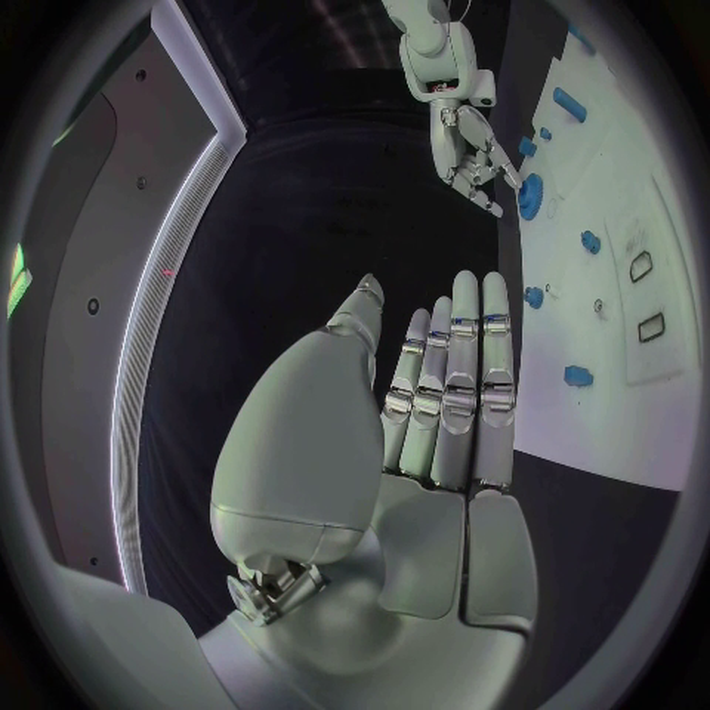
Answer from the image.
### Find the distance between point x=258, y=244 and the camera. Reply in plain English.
Around 0.695 meters.

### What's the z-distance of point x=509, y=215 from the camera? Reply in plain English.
Its depth is about 0.275 meters.

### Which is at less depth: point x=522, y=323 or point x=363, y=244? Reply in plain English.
Point x=522, y=323.

